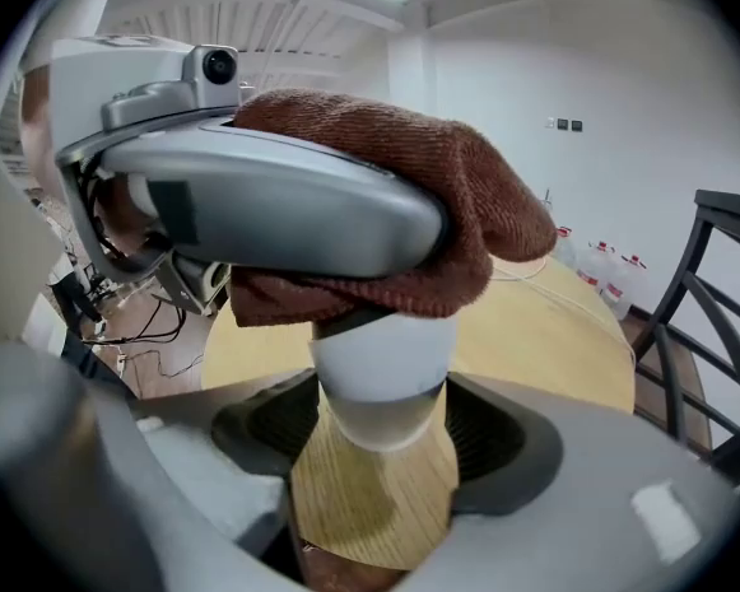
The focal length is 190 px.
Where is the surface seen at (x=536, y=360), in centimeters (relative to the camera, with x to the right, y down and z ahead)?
(15.3, 6.4, 13.9)

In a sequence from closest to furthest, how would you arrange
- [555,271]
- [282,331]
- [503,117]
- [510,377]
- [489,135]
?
[510,377] → [282,331] → [555,271] → [503,117] → [489,135]

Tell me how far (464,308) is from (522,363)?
87 mm

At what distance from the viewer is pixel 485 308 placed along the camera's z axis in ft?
0.669

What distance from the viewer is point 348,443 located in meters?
0.116

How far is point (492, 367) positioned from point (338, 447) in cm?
13.7

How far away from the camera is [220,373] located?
15.9 centimetres

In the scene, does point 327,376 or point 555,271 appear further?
point 555,271

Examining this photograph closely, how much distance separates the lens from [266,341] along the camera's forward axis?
0.191 metres

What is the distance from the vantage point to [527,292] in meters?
0.217

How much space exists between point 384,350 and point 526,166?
1982 millimetres

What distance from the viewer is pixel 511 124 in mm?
987

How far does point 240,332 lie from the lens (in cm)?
20.3

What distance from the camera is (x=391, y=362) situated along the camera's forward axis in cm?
5.4

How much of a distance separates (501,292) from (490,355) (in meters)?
0.112

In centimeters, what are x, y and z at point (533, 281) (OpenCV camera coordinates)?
(24.4, -1.7, 23.3)

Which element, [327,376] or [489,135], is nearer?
[327,376]

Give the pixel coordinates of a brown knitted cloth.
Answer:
[474, 210]
